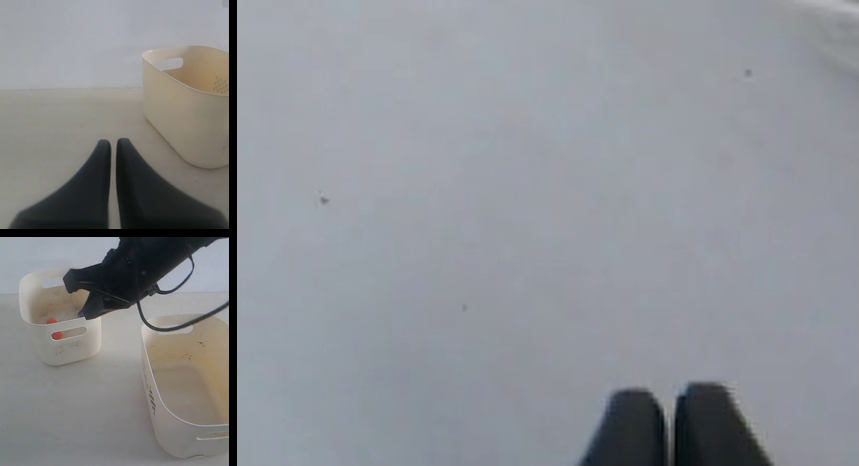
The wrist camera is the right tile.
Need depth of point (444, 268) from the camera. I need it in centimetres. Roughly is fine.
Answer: About 42 centimetres.
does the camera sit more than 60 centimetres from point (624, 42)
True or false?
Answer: False.
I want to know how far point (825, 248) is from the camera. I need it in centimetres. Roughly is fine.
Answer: About 34 centimetres.
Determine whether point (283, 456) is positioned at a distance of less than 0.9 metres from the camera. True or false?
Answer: True.
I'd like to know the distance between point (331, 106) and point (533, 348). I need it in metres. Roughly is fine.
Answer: About 0.15 metres.
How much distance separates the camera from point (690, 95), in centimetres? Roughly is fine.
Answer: About 38 centimetres.
